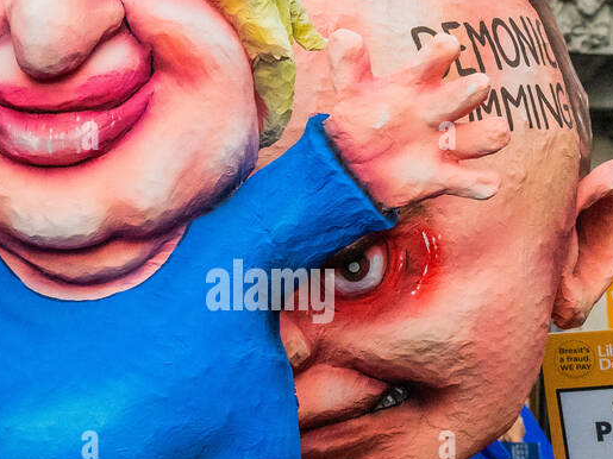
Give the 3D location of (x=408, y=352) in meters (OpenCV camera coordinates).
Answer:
(0.20, 0.24, 5.03)

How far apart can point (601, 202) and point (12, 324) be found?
1510 millimetres

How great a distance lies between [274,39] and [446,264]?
66cm

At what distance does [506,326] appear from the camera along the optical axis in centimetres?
510

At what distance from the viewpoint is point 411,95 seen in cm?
448

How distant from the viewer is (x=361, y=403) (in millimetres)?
5101

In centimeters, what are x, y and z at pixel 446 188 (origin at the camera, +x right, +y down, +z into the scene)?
(25, -7, 448)

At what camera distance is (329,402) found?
16.6ft

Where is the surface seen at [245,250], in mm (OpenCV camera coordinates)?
(-108, 37, 4514)

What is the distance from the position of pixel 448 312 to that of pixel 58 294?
2.87ft

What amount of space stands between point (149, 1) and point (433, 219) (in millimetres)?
808

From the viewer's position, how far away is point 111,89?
451cm

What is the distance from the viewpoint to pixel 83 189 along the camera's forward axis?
4.49 m

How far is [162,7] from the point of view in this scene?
15.0 ft

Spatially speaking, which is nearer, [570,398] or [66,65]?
[66,65]

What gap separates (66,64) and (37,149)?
0.52 feet

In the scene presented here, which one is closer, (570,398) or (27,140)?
(27,140)

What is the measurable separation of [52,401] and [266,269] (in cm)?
44

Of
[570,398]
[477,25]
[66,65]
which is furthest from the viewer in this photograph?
[570,398]

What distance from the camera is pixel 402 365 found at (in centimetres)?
506

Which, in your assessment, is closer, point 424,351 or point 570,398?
point 424,351

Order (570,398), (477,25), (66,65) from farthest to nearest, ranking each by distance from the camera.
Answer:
(570,398)
(477,25)
(66,65)

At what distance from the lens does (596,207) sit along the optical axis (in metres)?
5.49
